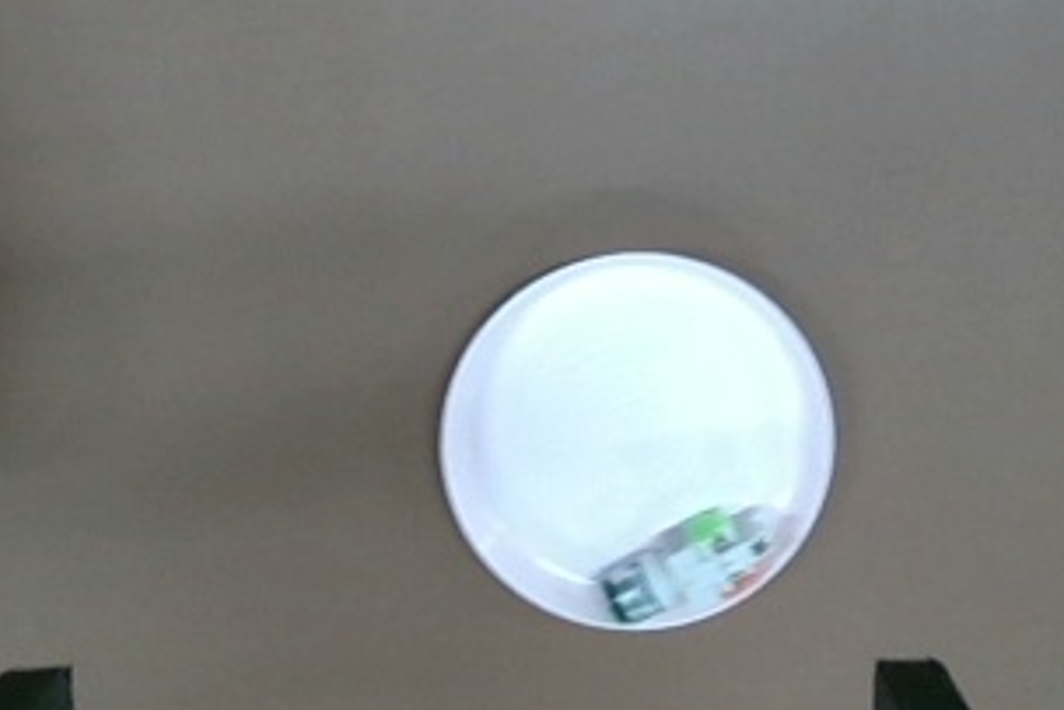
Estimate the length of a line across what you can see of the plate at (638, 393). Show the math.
Physical size ≈ 18.8 cm
Edges: (442, 440), (834, 440)
Size in pixels = 834 − 442 = 392 px
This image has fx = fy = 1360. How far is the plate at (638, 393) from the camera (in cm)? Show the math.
Depth = focal length × physical size ÷ size in pixels = 1360 × 18.8 ÷ 392 = 65.2 cm
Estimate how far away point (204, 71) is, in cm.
63.8
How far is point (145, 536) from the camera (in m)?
0.666
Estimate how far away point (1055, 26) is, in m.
0.637
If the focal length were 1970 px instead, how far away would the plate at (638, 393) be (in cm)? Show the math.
Depth = focal length × physical size ÷ size in pixels = 1970 × 18.8 ÷ 392 = 94.5 cm
